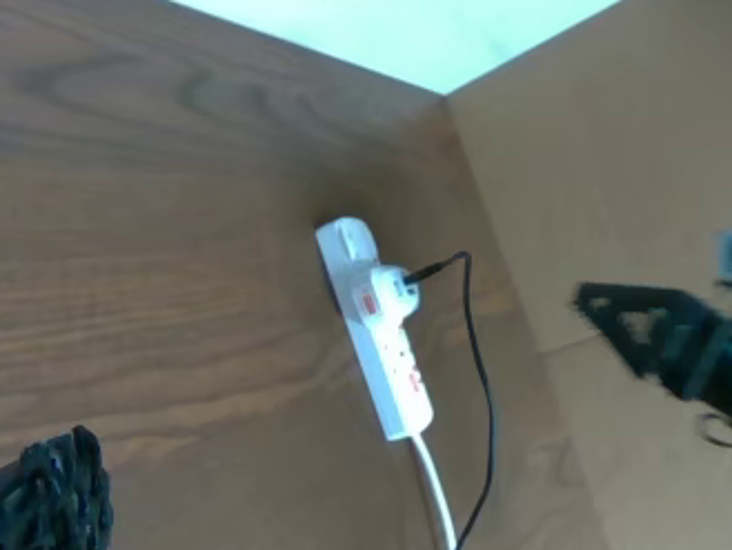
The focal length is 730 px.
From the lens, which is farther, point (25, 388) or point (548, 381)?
point (548, 381)

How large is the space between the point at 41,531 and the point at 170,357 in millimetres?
414

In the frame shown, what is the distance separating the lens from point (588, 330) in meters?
0.967

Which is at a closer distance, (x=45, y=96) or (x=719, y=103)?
(x=45, y=96)

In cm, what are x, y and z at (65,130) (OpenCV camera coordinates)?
(-19.1, -9.4, 48.7)

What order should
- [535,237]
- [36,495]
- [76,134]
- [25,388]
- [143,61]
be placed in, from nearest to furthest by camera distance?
[36,495], [25,388], [76,134], [143,61], [535,237]

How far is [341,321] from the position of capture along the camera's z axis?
0.666 m

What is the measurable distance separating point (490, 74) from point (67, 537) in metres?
1.005

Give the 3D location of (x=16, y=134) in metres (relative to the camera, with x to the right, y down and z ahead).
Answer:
(-0.207, -0.085, 0.456)

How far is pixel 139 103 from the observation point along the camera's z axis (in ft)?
1.806

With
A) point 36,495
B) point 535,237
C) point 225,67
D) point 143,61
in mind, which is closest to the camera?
point 36,495

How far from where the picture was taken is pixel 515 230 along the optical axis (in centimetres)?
101.4

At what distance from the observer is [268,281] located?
1.969 feet

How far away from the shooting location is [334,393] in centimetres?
62.1

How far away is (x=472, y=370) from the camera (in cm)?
83.8

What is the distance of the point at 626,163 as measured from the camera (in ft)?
3.016

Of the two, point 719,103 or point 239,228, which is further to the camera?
point 719,103

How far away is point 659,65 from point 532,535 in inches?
23.66

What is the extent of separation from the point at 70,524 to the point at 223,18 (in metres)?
0.645

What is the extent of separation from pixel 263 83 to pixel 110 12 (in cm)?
16.7

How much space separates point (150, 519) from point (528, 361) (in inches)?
25.12

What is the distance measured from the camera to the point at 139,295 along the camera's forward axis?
491 mm

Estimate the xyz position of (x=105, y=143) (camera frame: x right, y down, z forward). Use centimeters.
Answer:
(-17.4, -9.0, 50.9)
